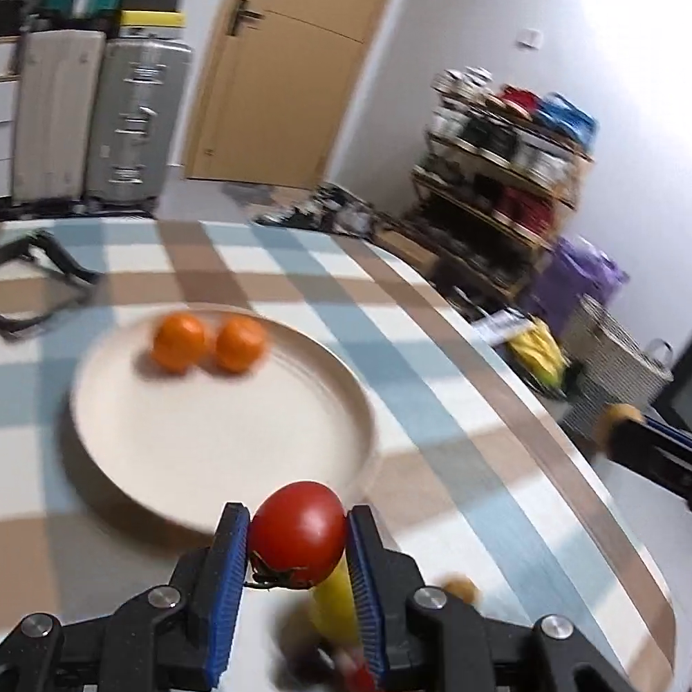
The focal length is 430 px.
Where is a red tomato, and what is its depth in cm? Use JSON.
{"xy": [298, 532], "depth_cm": 10.5}
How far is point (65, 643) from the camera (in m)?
0.062
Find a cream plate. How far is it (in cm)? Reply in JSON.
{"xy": [195, 442], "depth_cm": 29.7}
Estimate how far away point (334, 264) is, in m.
0.608
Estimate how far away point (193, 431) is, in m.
0.303
